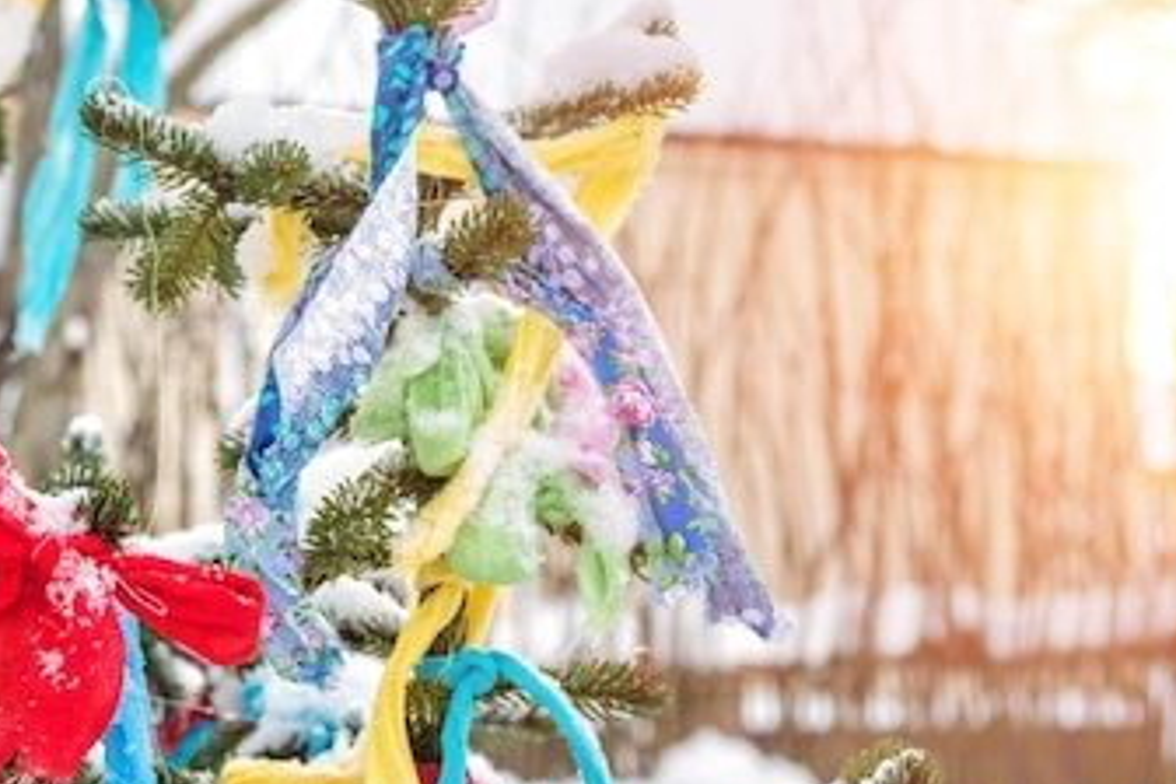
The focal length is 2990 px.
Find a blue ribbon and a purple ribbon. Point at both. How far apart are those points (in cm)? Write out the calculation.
Blue ribbon: pixel (327, 358), depth ~ 88.8 cm
Purple ribbon: pixel (621, 369), depth ~ 97.3 cm
Offset in the image plane ~ 9.8 cm
Depth offset = 97.3 - 88.8 = 8.5 cm
Total distance = sqrt(offset in the image plane**2 + depth offset**2) = sqrt(9.8**2 + 8.5**2) = 13.0 cm
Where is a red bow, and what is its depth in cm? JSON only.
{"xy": [40, 621], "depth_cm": 89.1}
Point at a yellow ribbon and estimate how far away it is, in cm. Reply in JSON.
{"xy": [533, 337], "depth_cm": 101.2}
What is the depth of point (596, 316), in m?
0.970
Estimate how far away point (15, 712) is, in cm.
87.9
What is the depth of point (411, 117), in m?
0.958
